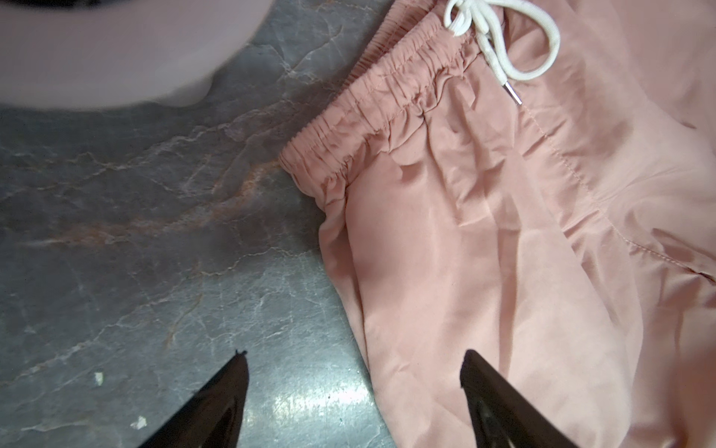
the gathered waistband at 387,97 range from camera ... 147 mm
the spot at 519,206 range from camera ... 160 mm
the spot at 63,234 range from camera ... 119 mm
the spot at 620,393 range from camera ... 182 mm
